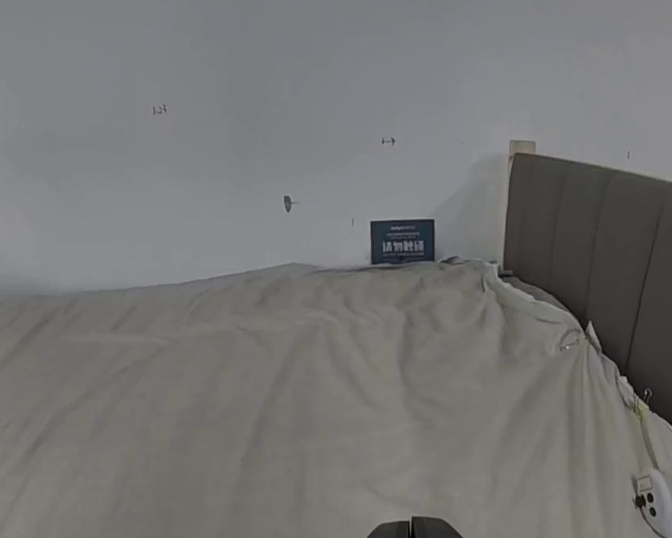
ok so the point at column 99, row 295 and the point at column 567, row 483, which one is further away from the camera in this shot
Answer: The point at column 99, row 295.
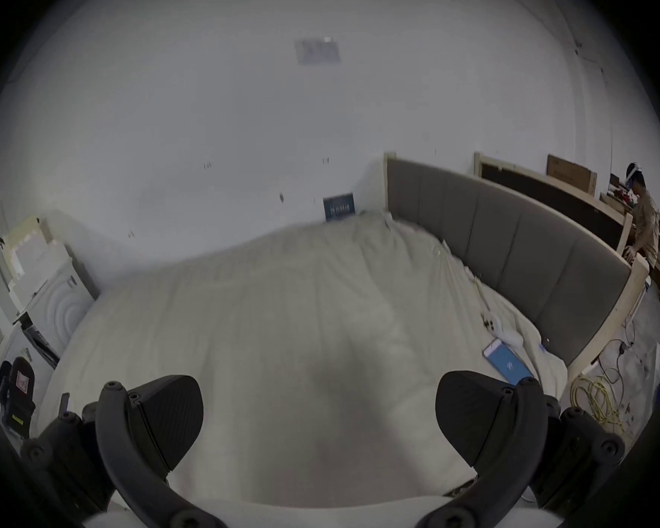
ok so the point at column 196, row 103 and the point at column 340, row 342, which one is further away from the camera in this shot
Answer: The point at column 196, row 103.
